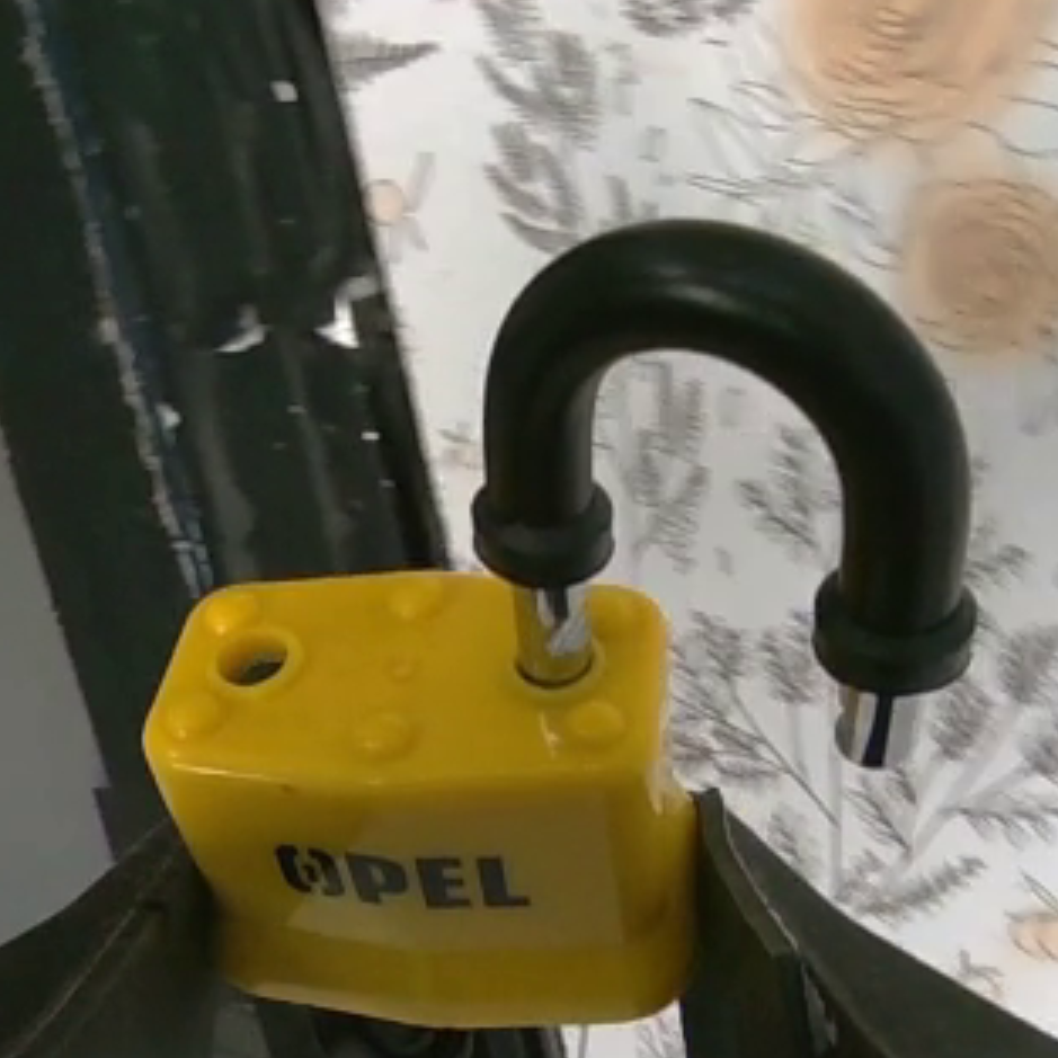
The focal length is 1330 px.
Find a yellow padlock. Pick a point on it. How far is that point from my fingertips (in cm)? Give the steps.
Where the fingertips would meet: at (458, 838), depth ≈ 14.9 cm
Yellow padlock: at (444, 839), depth ≈ 10.9 cm
Ahead = object depth − fingertip depth = 10.9 − 14.9 = -4.0 cm
Right of the fingertips ≈ -0.1 cm
Down from the fingertips ≈ -0.5 cm
Distance = √(ahead² + right² + down²) = √((-4.0)² + (-0.1)² + (-0.5)²) = 4.0 cm
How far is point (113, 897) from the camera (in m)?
0.114
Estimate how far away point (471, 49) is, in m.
0.242
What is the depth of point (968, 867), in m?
0.246
